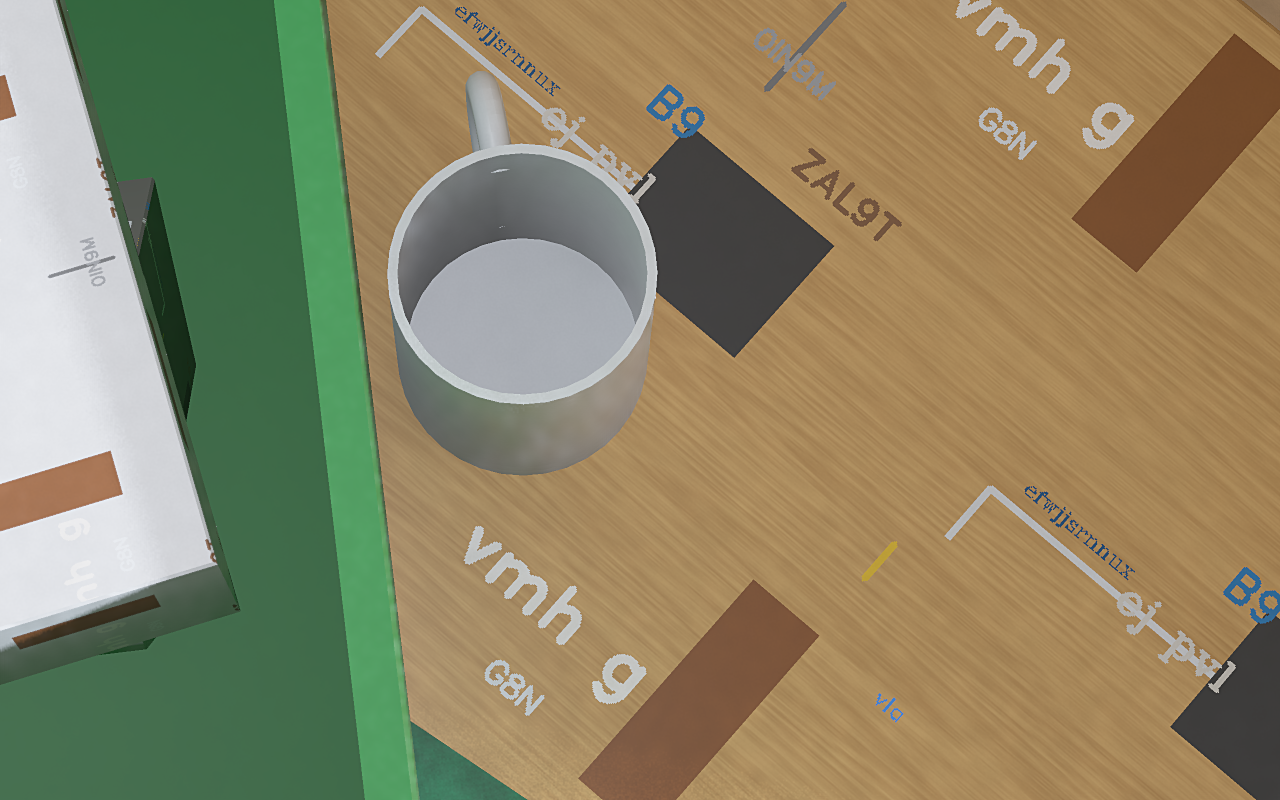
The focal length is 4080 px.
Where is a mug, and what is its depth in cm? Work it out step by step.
Pixel: (521, 300)
Opposite edges: (396, 228), (648, 350)
Apparent span = sqrt((648 - 396)**2 + (350 - 228)**2) = 280 px
Actual span ~ 8.5 cm
Distance = focal length * actual span / apparent span = 4080 * 8.5 / 280 = 123.9 cm
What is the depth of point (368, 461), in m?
1.085
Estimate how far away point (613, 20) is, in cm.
134.9
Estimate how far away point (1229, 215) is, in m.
1.339
